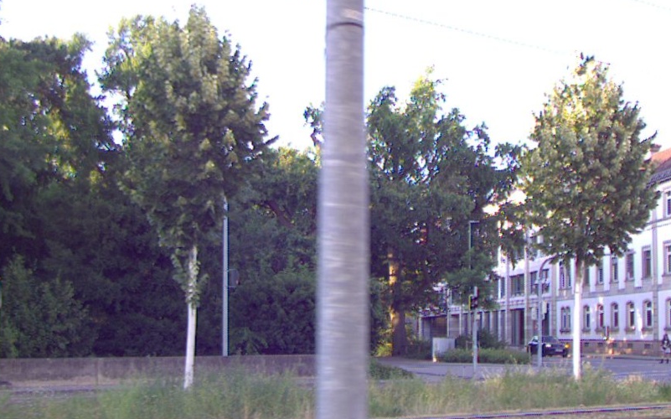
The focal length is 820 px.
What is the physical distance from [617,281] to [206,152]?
56.8 m

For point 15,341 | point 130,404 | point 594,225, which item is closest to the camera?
point 130,404

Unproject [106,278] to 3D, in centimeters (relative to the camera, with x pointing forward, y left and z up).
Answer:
(2566, 721, -209)

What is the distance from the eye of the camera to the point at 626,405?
557 inches

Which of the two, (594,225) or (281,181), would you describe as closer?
(594,225)

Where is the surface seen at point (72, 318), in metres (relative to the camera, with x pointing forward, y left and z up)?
(25.07, 8.16, -3.22)

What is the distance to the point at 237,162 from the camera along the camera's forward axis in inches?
598

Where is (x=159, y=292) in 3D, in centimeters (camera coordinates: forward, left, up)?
(2674, 577, -259)

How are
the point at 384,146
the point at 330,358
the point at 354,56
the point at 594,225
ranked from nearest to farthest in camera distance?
the point at 330,358 → the point at 354,56 → the point at 594,225 → the point at 384,146

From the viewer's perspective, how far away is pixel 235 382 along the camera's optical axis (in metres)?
13.6

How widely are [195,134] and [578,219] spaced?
9.18m

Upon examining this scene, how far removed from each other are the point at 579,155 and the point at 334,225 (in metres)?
17.4

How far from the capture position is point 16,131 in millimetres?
30479

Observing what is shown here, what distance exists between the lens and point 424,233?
183 feet

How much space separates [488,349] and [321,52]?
42819 mm

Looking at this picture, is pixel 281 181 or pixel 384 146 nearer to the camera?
pixel 281 181

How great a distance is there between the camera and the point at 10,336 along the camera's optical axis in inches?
931

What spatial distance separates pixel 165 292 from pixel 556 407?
640 inches

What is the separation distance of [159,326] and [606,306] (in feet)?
162

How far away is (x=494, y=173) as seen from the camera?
56.5 m

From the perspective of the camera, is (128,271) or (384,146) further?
(384,146)

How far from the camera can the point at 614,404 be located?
1422cm

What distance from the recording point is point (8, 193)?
28.5 m
